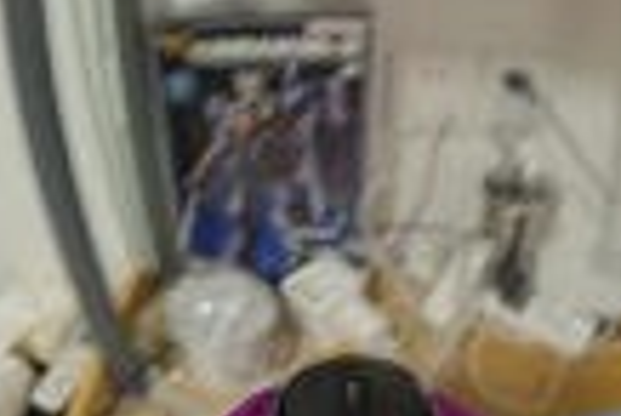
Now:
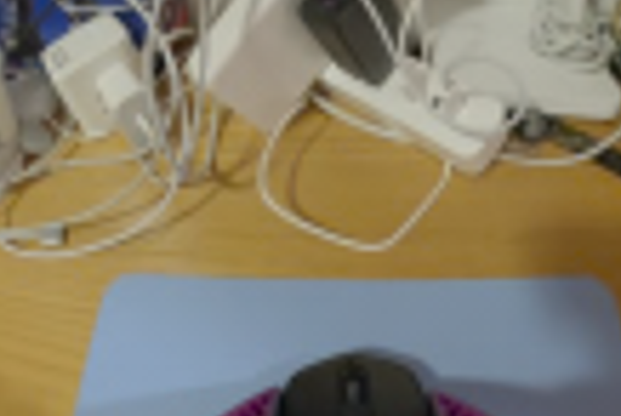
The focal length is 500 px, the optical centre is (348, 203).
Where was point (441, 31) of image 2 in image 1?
[537, 262]
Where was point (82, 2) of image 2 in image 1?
[310, 248]
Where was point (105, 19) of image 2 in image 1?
[331, 261]
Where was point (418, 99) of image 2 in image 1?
[546, 321]
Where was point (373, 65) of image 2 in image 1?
[522, 303]
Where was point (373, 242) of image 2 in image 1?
[534, 405]
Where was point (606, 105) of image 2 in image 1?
out of view
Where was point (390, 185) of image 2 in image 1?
[533, 372]
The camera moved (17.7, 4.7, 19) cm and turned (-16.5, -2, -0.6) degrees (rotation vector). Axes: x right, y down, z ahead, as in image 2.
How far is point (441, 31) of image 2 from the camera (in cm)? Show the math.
Same point in image 1: (537, 262)
Lens distortion: too large to triangulate
Estimated depth ≈ 37.8 cm
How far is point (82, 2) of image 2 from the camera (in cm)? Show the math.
Same point in image 1: (310, 248)
Lens distortion: too large to triangulate
Estimated depth ≈ 31.6 cm
